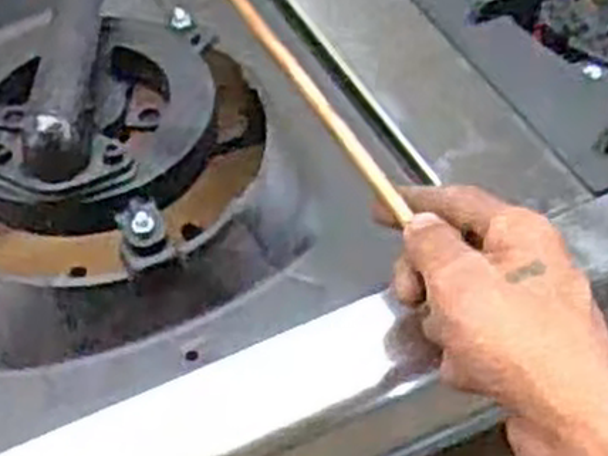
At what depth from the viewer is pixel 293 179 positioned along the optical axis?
21.75 inches

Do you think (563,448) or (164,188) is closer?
(563,448)

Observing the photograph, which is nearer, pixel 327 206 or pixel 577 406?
pixel 577 406

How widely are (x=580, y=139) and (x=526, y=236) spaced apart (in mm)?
166

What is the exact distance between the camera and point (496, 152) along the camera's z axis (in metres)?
0.565

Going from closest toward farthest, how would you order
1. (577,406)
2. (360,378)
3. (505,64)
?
(577,406) < (360,378) < (505,64)

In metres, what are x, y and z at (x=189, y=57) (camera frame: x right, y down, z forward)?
(-0.057, -0.085, 0.558)

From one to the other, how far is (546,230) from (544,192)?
12.0cm

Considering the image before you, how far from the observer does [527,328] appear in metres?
0.384

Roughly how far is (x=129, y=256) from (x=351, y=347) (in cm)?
11.0

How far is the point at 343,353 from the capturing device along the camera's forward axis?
509 millimetres

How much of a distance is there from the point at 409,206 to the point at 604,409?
0.146m

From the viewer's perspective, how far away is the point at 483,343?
391 mm

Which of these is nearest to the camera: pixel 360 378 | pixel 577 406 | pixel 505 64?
pixel 577 406

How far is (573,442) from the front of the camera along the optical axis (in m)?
0.369

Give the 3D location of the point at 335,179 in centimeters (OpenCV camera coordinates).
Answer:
(1.6, -2.4, 55.7)

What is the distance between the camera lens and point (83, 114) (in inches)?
19.62

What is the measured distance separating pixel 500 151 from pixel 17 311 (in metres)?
0.250

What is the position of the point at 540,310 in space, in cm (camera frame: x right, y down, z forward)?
(8.2, 2.9, 38.6)

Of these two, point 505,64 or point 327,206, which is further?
point 505,64

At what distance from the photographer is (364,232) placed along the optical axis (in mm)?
546

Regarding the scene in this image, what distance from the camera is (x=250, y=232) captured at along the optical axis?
527 mm

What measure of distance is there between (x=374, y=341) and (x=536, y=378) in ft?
0.464
